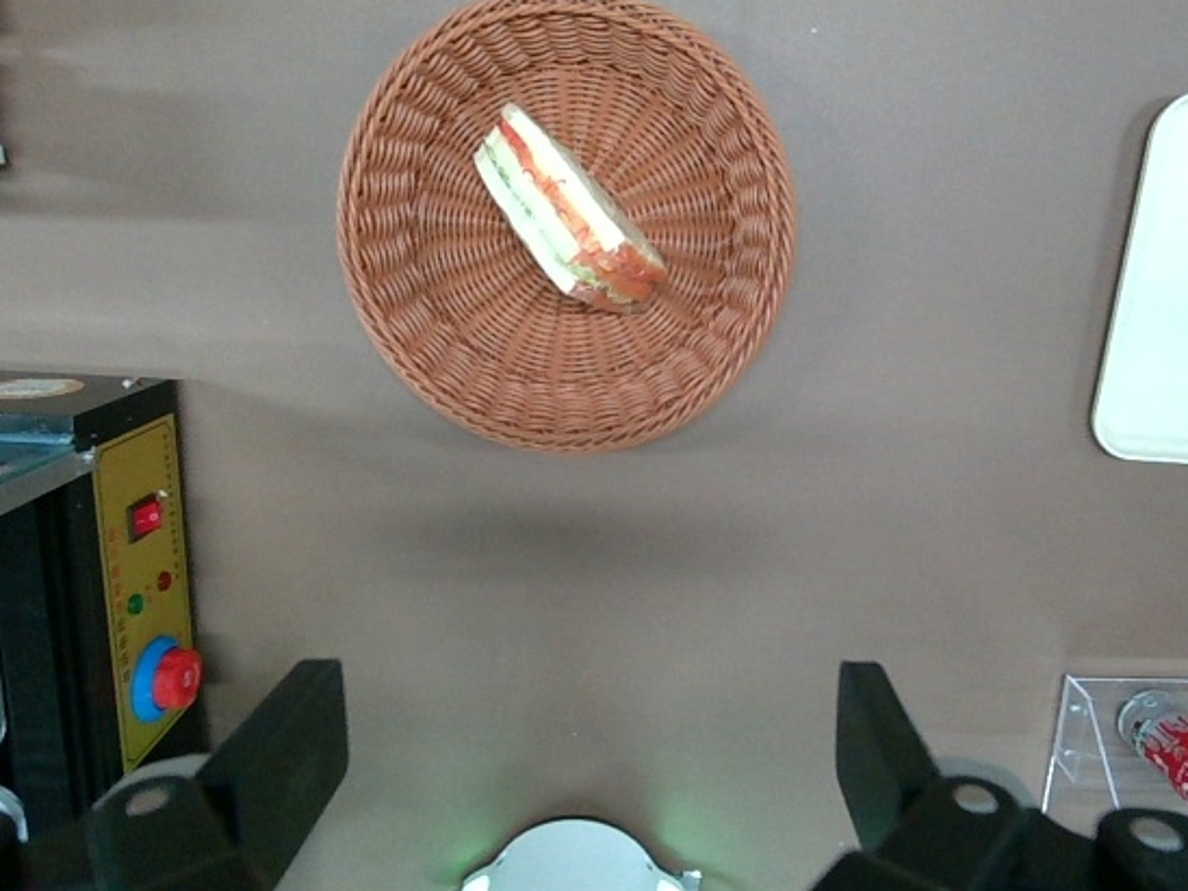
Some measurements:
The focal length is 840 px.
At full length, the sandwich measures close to 147 mm.
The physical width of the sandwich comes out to 56 mm.
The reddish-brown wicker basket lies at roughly 579 mm from the camera.
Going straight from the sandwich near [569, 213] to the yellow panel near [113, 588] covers 374 mm.
